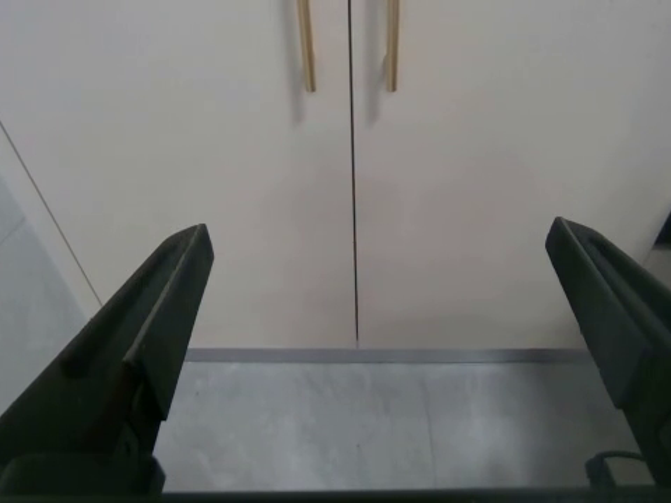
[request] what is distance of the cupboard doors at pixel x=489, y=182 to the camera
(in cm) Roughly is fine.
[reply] ~56 centimetres
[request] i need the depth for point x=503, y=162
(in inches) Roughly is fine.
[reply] ~21 inches
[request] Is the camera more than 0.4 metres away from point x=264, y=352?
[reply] Yes
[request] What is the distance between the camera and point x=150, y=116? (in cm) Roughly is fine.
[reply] ~52 centimetres
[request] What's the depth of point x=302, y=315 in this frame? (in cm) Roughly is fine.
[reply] ~75 centimetres
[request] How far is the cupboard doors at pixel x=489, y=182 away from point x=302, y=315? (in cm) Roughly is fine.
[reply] ~36 centimetres
